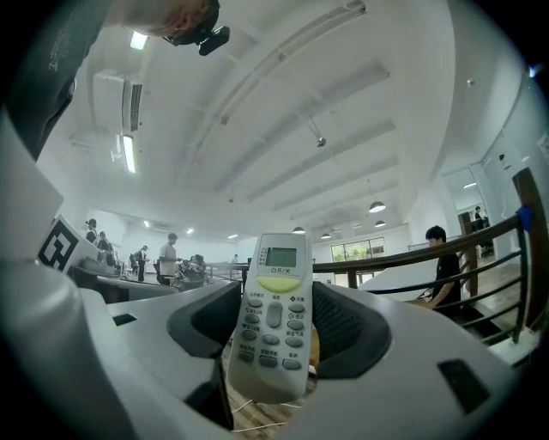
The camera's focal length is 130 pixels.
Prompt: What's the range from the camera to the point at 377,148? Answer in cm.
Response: 285.8 cm

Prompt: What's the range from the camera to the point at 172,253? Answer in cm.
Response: 250.0 cm

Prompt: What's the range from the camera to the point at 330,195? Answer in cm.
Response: 530.5 cm

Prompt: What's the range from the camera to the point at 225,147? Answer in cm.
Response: 284.4 cm

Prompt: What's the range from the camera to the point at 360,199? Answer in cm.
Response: 510.8 cm

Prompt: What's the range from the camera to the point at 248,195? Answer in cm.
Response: 539.3 cm

